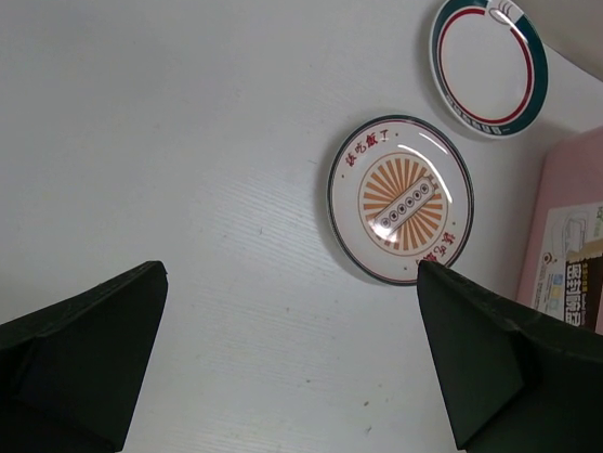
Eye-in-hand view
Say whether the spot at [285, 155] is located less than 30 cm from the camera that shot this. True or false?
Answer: false
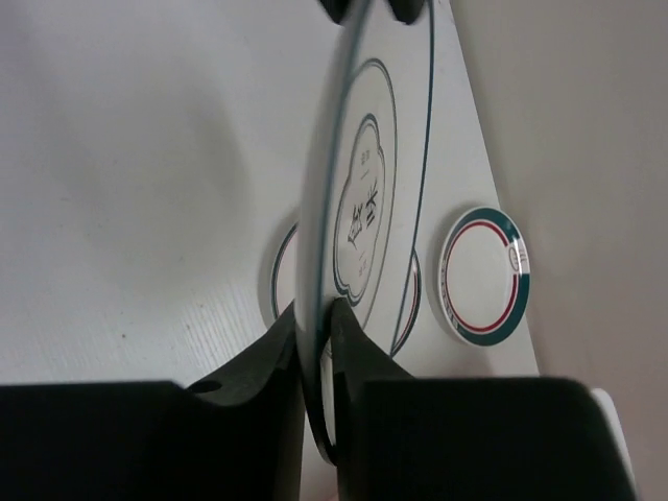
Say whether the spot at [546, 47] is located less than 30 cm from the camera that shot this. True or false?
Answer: false
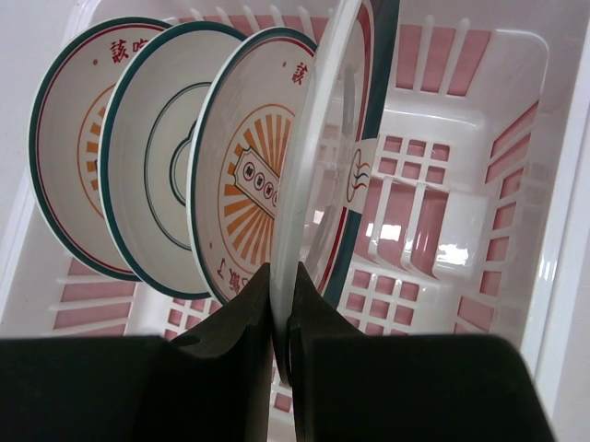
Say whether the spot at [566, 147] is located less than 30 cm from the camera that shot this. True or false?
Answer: true
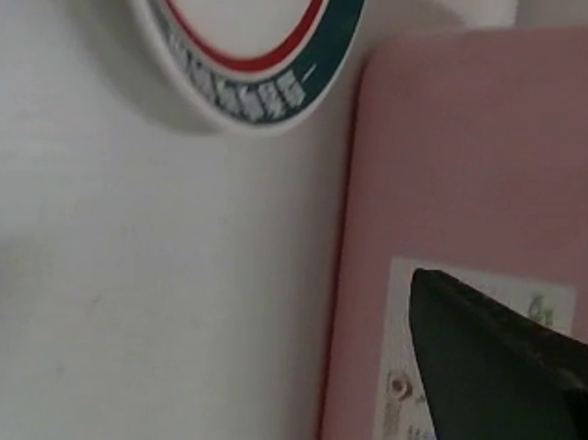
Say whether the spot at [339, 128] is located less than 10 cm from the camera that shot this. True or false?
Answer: false
